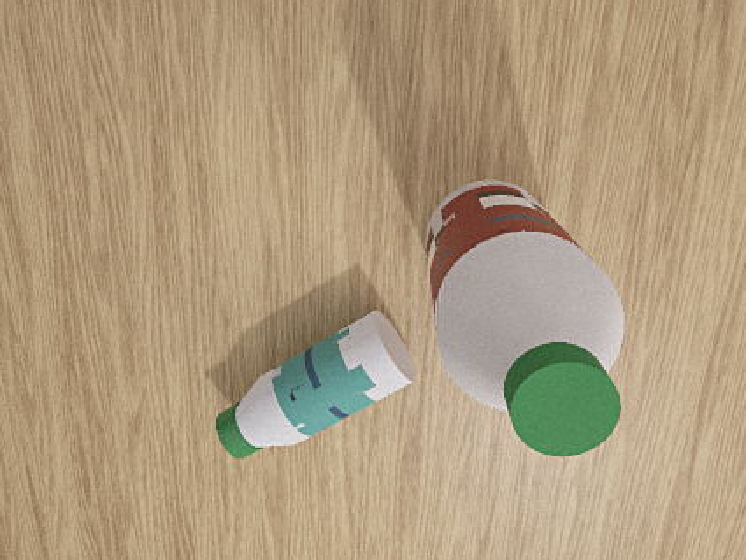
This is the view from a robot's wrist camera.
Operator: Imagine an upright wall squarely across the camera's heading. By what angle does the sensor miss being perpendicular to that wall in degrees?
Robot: 19
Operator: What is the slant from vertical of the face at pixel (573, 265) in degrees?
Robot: 29
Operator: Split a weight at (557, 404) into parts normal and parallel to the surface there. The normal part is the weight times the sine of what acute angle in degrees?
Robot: 90
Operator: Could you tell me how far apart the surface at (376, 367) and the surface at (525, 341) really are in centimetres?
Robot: 14
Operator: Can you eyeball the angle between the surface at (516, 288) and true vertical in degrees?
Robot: 29
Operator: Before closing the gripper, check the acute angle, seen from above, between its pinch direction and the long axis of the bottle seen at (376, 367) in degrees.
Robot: 34
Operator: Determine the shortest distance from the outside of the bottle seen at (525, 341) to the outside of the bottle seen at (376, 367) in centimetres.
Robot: 4
